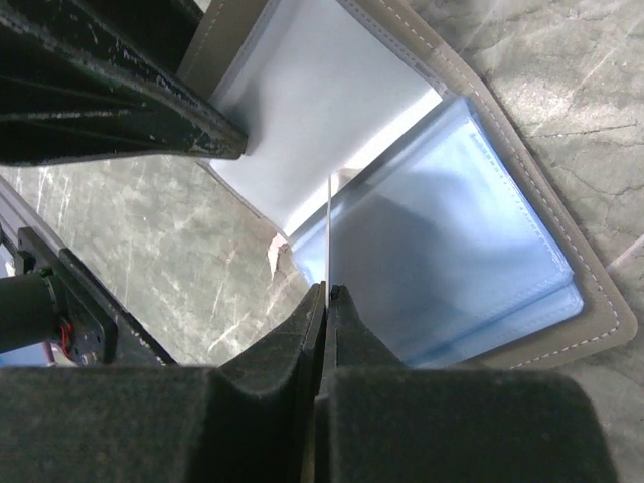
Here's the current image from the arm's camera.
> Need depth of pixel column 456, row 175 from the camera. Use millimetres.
131mm.
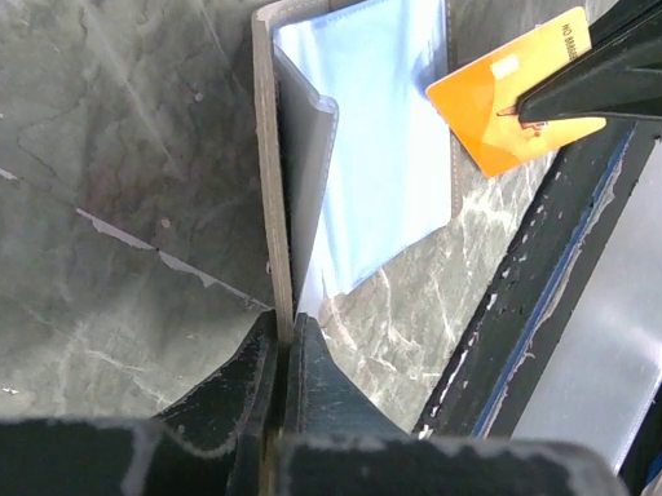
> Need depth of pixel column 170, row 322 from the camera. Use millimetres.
168mm.
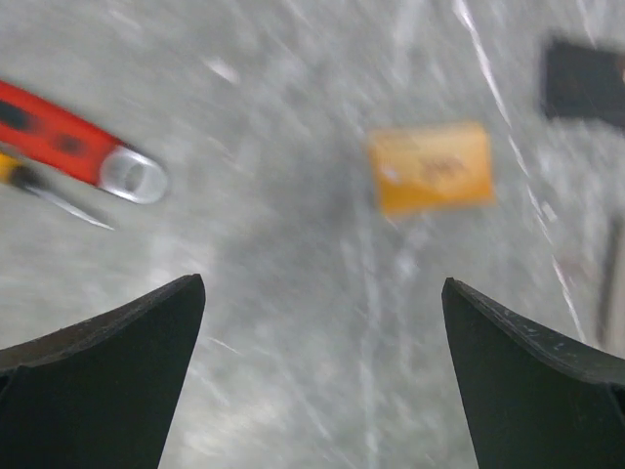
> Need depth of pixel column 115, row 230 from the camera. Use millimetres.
285mm.
